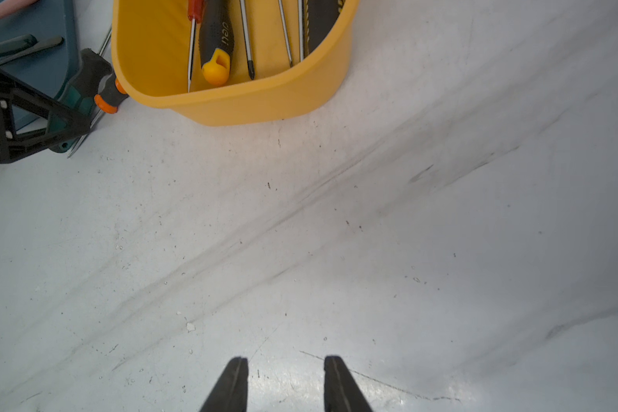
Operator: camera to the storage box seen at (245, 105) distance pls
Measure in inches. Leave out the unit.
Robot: 6.4
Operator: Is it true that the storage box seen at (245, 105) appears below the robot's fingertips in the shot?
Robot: no
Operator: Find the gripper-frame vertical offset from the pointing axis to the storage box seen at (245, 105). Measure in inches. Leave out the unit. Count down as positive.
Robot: -3.0
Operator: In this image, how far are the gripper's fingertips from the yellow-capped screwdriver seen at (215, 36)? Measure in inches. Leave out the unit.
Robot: 8.4
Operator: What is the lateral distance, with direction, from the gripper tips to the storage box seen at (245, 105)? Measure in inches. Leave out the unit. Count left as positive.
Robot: +1.0
